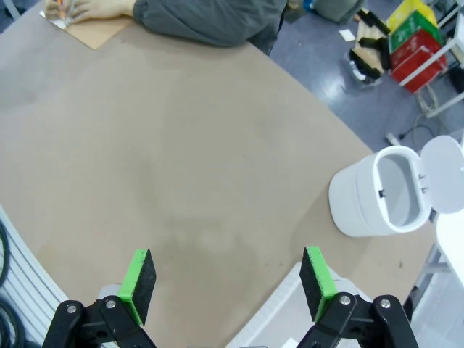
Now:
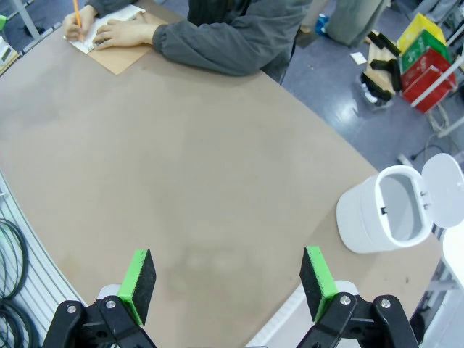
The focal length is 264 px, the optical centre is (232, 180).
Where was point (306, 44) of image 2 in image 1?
[293, 20]
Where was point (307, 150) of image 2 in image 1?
[298, 127]
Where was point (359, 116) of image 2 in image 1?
[346, 93]
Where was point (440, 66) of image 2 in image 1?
[431, 47]
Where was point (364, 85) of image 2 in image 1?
[352, 62]
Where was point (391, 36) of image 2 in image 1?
[381, 15]
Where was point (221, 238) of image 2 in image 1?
[207, 221]
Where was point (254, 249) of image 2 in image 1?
[242, 232]
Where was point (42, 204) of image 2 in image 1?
[18, 192]
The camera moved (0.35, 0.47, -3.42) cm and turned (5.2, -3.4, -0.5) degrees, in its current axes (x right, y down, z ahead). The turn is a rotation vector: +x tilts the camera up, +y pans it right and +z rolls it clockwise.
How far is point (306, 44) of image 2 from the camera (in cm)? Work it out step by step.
Same point in image 1: (293, 20)
Lens distortion: too large to triangulate
Depth ≈ 180.7 cm
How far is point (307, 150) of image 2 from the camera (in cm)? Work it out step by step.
Same point in image 1: (298, 127)
Lens distortion: small
Without the rotation = (298, 127) rotated by (-5.2, 3.4, 0.5) degrees = (314, 152)
Parallax in x = 314 − 307 = 7 px, too small to triangulate
Depth ≈ 51.8 cm
